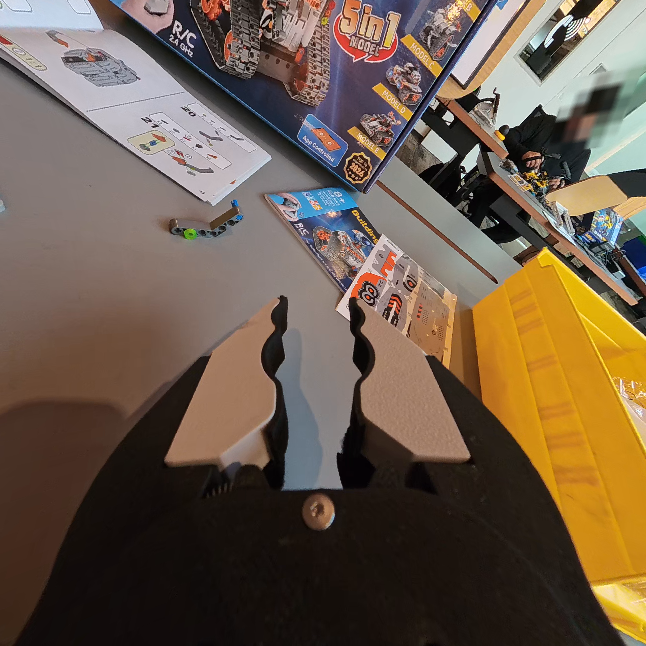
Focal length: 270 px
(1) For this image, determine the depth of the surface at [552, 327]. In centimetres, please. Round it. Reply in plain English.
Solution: The estimated depth of the surface at [552, 327] from the camera is 24 centimetres.
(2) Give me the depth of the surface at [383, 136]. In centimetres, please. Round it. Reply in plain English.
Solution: From where the picture was taken, the surface at [383, 136] is about 29 centimetres away.
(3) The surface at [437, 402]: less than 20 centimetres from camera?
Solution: yes
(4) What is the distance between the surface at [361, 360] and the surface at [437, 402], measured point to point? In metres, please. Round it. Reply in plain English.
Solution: The Euclidean distance from the surface at [361, 360] to the surface at [437, 402] measures 0.04 metres.
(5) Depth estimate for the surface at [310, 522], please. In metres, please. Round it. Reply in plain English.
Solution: The distance from the camera to the surface at [310, 522] is 0.05 metres.
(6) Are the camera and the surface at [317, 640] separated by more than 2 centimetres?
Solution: yes
